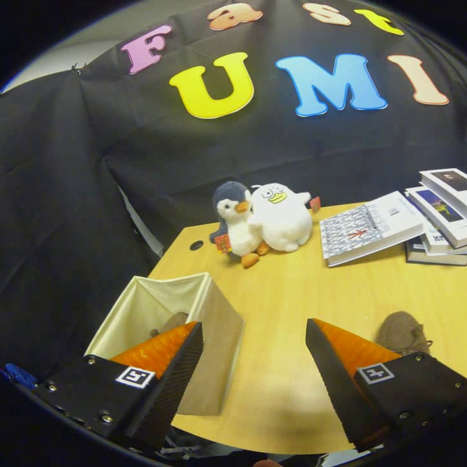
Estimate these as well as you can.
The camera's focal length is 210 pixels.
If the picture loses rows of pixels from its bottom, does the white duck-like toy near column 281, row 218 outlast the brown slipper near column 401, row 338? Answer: Yes.
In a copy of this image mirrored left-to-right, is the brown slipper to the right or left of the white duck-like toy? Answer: Left.
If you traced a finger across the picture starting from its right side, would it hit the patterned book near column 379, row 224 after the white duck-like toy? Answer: No.
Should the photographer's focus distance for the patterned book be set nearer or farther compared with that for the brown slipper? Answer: Farther.
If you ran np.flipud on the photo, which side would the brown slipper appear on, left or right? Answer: Right.
